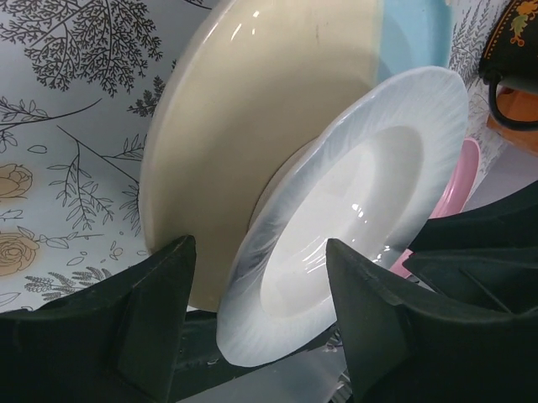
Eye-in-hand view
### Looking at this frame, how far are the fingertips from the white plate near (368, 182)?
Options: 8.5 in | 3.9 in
3.9 in

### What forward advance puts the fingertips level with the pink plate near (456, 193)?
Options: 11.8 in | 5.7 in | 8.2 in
8.2 in

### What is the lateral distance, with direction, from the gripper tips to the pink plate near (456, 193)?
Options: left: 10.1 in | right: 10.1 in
right: 10.1 in

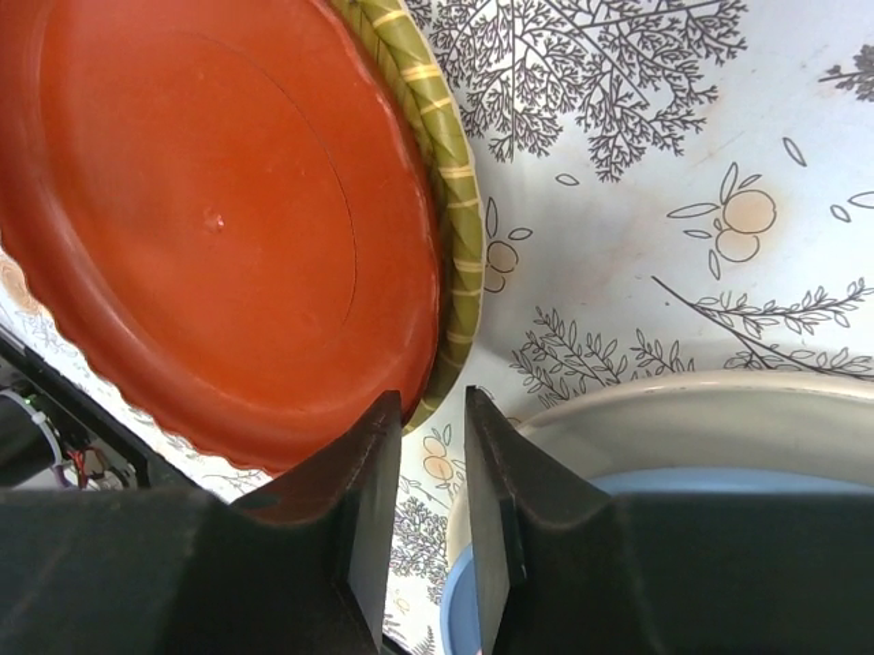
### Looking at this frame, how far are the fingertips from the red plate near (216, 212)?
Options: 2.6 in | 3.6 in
3.6 in

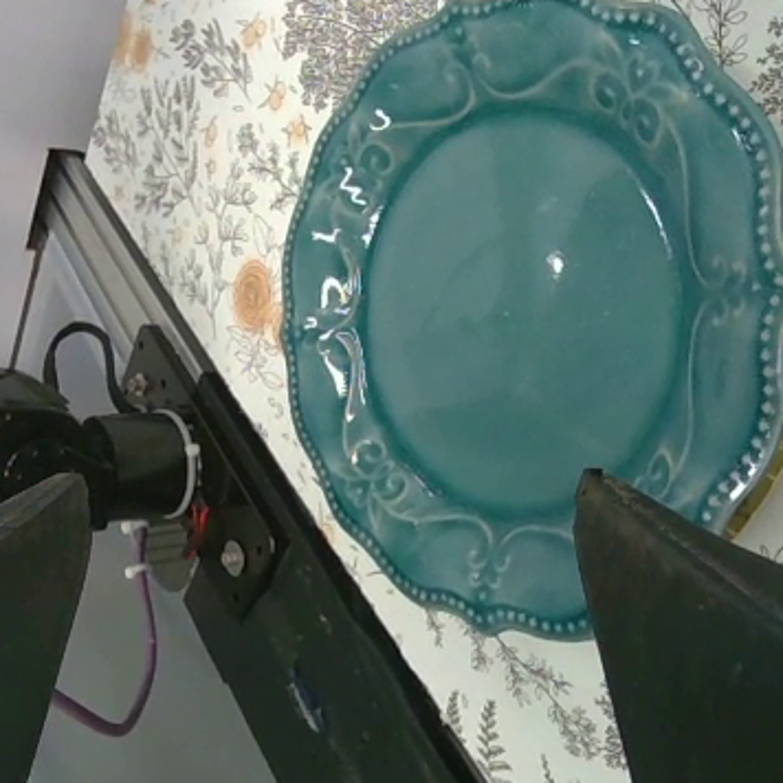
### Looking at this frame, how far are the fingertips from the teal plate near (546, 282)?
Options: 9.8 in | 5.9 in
5.9 in

